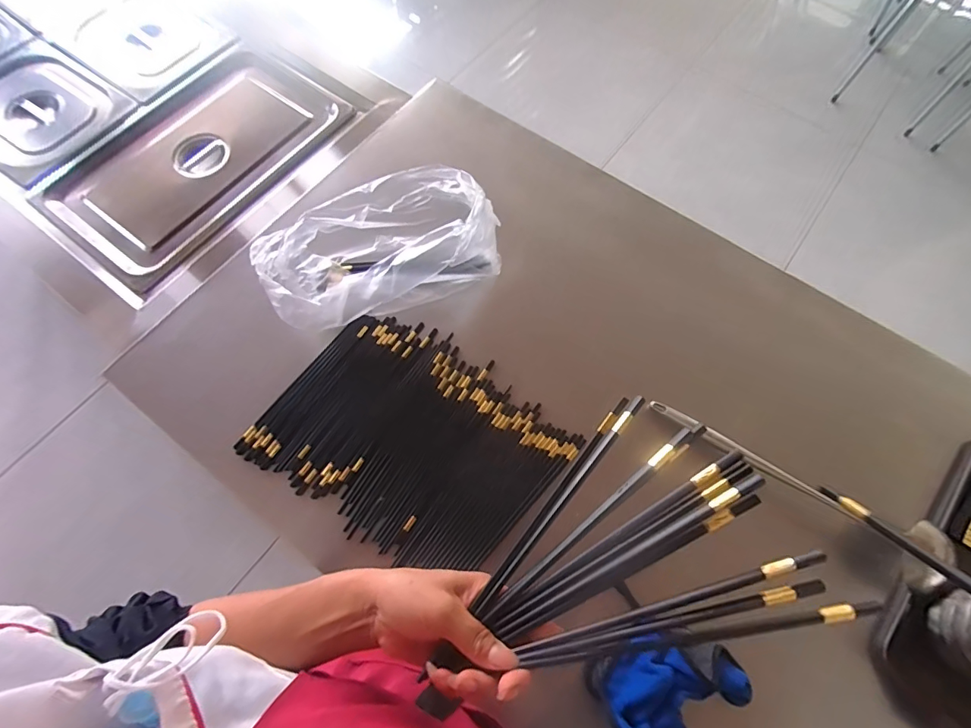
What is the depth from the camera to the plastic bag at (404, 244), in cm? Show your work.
Opposite edges: (266, 294), (491, 204)
Actual size across the line of sight ≈ 36.3 cm
Size in the image = √((491 - 266)² + (294 - 204)²) = 242 px
Focal length ≈ 460 px
Depth = focal length · actual size / size in the image = 460 · 36.3 / 242 = 69.0 cm
